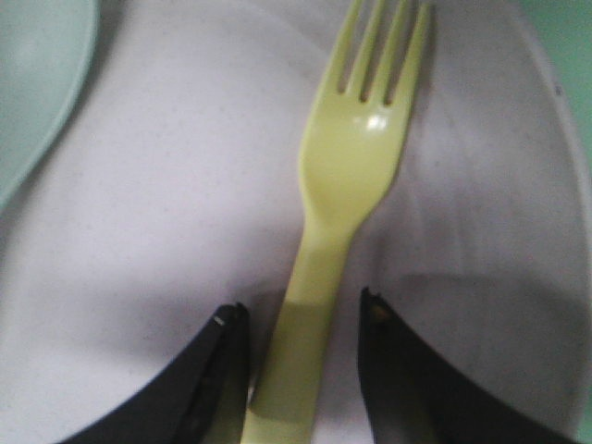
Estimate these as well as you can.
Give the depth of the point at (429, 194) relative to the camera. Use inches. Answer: 5
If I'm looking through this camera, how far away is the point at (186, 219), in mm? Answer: 129
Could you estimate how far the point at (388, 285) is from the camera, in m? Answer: 0.12
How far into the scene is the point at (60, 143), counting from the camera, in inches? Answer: 5
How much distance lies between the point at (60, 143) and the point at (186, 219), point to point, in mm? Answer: 41
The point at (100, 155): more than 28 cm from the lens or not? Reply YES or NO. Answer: NO
